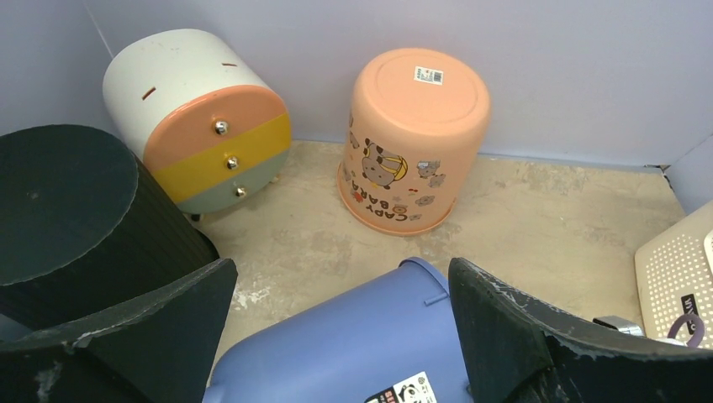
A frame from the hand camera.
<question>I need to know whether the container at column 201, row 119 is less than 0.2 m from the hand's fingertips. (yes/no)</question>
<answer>No.</answer>
